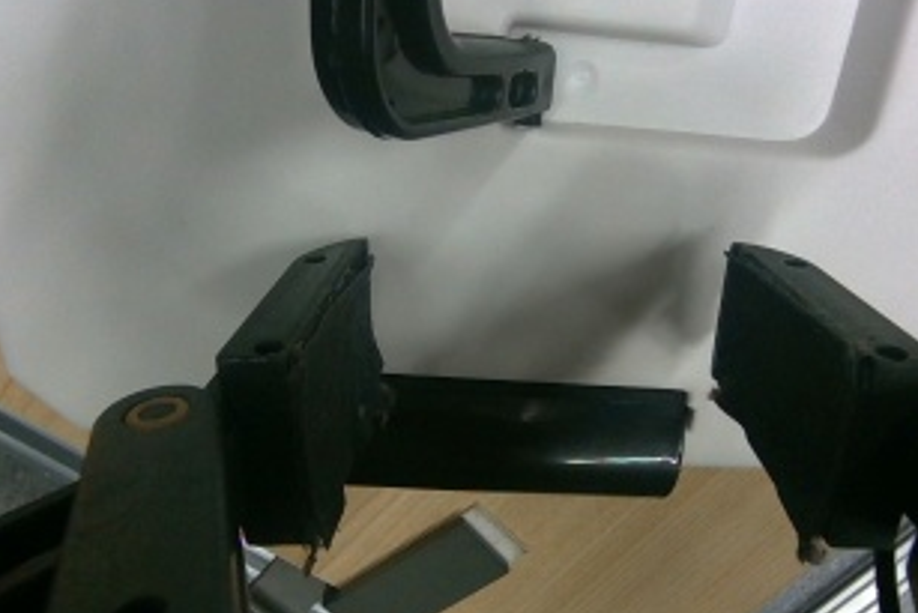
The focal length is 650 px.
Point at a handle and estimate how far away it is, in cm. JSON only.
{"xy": [408, 46], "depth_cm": 6.4}
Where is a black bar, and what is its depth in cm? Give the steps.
Position in the image: (527, 441)
Endpoints: (518, 491), (523, 383)
Apparent size = sqrt((523 - 518)**2 + (491 - 383)**2) = 108 px
Real size ~ 2.1 cm
Depth = focal length * real size / apparent size = 650 * 2.1 / 108 = 12.6 cm
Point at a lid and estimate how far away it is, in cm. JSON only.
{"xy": [153, 136], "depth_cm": 9.9}
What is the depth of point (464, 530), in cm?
15.9
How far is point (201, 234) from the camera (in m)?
0.105
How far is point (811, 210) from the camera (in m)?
0.108
